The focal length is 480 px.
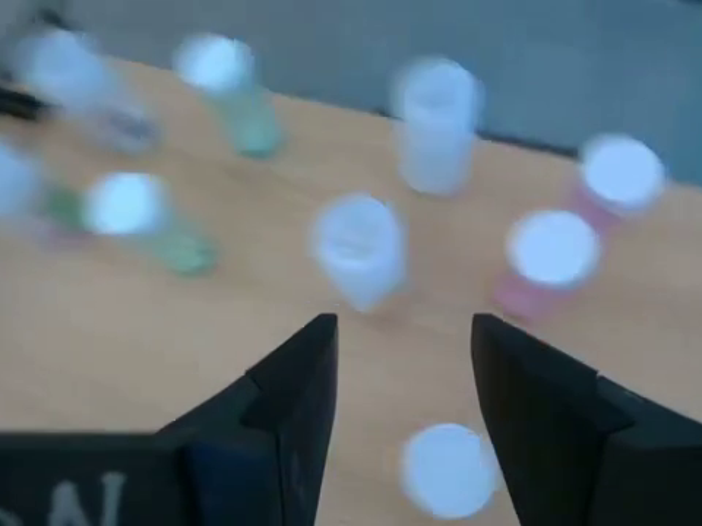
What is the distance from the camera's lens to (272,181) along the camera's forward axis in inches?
9.77

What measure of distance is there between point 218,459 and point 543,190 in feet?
0.715

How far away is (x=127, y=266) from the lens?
0.799 ft

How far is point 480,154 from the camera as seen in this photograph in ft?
0.775

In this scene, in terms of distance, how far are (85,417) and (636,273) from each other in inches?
10.27

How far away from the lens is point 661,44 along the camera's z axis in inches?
16.91

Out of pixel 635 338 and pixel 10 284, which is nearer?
pixel 635 338

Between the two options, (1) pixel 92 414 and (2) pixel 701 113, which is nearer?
(1) pixel 92 414

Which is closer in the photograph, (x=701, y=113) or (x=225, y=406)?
(x=225, y=406)

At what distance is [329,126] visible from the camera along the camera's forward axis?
0.833 ft

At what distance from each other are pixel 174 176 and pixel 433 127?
14.6 cm

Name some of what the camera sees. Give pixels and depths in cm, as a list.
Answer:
- white-capped bottle (448, 468): 13.7 cm

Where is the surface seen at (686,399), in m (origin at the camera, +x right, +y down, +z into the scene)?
(0.138, 0.056, 0.189)

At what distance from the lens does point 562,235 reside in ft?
0.491

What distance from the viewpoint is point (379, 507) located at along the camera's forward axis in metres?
0.192

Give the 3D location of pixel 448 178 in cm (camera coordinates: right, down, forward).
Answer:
(4.6, -4.0, 22.1)

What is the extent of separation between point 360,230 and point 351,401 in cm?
8.2

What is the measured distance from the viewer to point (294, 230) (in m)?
0.238
